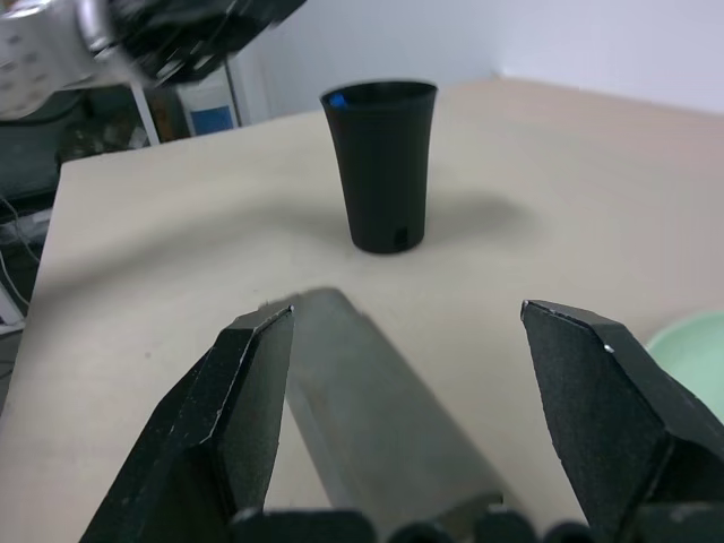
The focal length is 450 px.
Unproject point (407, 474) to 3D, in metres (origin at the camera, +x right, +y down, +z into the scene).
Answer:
(0.021, 0.079, 0.176)

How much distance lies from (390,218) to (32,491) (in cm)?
26.1

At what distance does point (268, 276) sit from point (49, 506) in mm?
188

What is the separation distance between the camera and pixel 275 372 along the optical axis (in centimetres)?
8.7

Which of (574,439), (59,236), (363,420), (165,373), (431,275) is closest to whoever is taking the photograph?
(574,439)

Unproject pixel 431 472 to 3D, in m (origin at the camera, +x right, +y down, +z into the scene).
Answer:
(0.030, 0.079, 0.176)

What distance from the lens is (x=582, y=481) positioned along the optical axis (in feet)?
0.250

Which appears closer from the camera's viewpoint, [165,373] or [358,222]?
[165,373]

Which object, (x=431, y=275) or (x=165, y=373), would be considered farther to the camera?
(x=431, y=275)

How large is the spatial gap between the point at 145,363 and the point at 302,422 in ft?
0.388

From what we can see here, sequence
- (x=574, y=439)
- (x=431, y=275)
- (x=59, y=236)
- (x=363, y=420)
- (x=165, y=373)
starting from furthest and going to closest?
(x=59, y=236), (x=431, y=275), (x=165, y=373), (x=363, y=420), (x=574, y=439)

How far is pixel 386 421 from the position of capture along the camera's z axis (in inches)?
7.85

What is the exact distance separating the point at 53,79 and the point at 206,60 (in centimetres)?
10.7

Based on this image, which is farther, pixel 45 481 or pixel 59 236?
pixel 59 236

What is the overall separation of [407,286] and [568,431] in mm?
234

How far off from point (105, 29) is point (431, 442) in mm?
294

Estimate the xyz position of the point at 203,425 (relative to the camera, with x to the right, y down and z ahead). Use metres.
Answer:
(-0.021, 0.021, 0.061)

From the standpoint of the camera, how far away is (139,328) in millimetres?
303

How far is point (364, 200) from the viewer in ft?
1.080

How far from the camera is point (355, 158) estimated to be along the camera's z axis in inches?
12.26

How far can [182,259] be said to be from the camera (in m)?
0.374

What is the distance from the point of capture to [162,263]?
373mm

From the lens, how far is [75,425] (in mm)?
238
